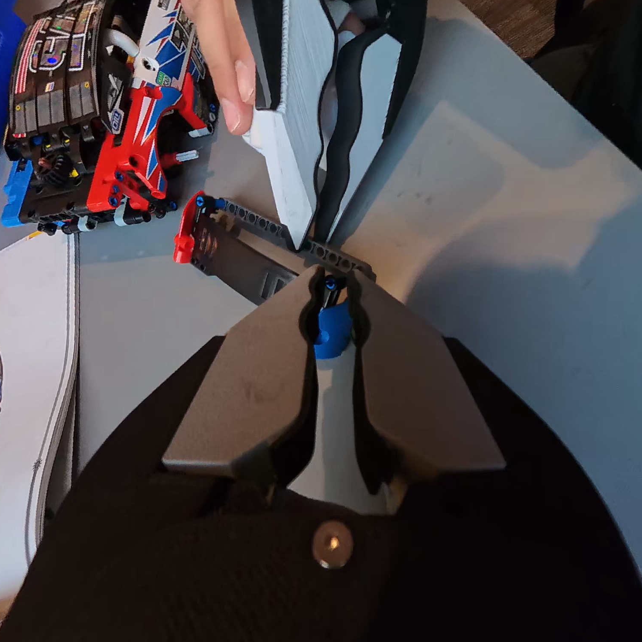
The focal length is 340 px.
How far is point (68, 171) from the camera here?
204mm

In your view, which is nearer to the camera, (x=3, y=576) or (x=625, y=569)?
(x=625, y=569)

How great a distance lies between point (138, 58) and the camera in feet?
0.69

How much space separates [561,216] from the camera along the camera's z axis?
5.86 inches

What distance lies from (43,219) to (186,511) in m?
0.23

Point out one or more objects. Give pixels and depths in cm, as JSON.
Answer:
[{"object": "long dark grey beam", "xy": [263, 225], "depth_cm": 19.0}, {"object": "black curved panel", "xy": [237, 269], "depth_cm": 18.2}]

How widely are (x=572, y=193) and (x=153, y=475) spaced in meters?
0.19

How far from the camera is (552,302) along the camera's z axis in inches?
5.63

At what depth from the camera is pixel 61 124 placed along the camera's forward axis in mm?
202

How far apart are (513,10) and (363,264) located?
126.6 centimetres

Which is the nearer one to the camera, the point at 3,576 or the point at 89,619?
the point at 89,619

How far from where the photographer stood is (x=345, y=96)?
6.17 inches

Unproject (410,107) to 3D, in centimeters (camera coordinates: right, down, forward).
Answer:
(5.3, -12.4, 19.0)

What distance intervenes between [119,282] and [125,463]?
20.5 cm

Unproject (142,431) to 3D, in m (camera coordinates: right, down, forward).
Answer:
(-0.036, 0.022, 0.073)

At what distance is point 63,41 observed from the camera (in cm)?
20.2

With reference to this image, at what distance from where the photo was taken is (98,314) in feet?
0.78
